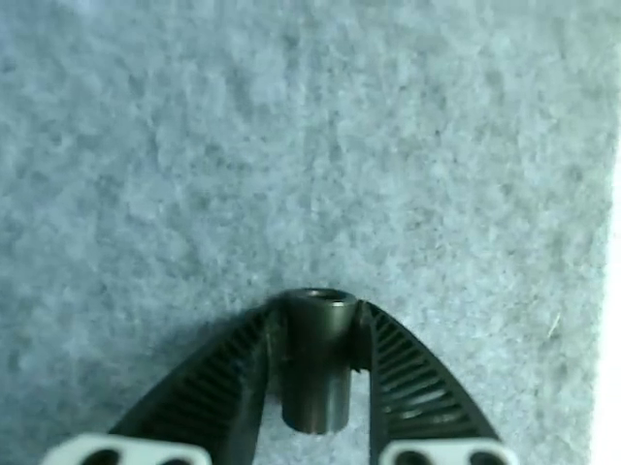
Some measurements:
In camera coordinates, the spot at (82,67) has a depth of 10 cm.
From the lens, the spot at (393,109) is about 12 cm away.
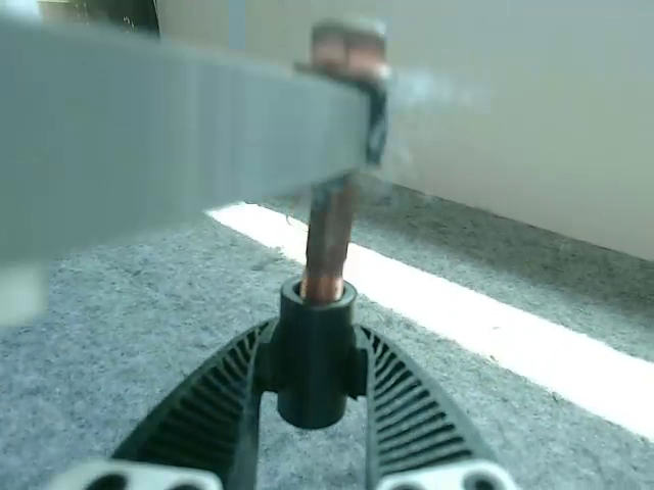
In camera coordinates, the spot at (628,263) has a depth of 40 cm.
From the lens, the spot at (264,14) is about 56 cm away.
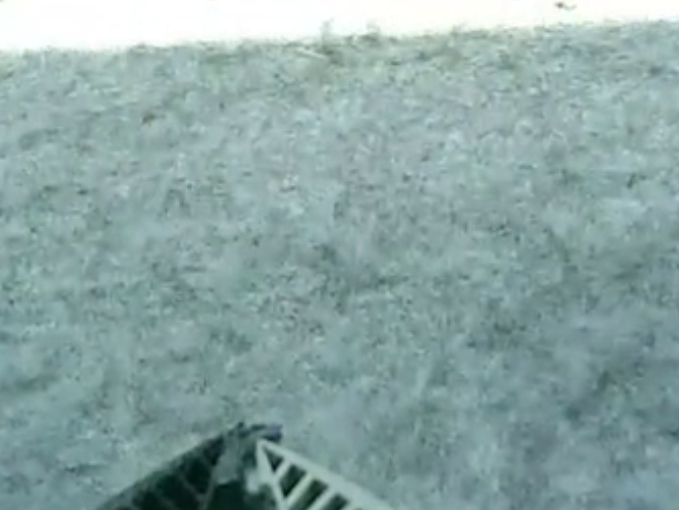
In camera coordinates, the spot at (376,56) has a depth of 27 cm.
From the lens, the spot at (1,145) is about 24 cm away.
